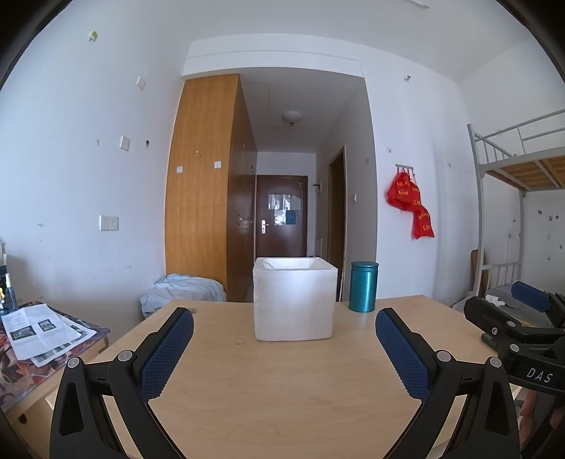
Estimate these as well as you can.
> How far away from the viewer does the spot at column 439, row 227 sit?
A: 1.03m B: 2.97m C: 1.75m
C
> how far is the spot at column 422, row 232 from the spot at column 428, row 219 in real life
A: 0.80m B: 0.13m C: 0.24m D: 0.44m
B
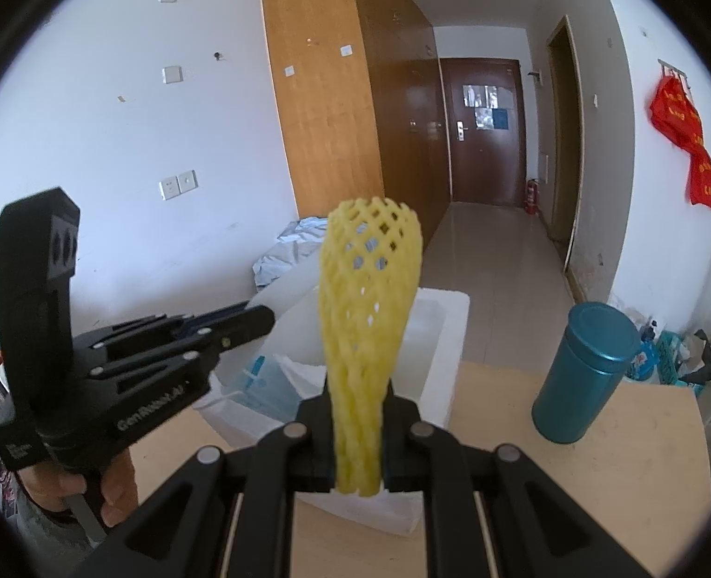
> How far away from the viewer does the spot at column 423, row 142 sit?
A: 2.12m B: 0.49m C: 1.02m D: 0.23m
A
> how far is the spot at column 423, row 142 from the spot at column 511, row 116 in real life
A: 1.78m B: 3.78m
A
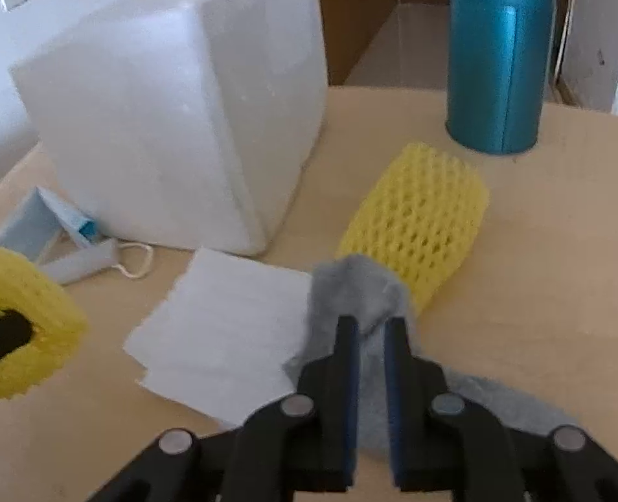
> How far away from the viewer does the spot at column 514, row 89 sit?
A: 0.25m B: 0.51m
A
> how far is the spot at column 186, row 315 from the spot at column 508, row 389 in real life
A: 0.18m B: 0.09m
A
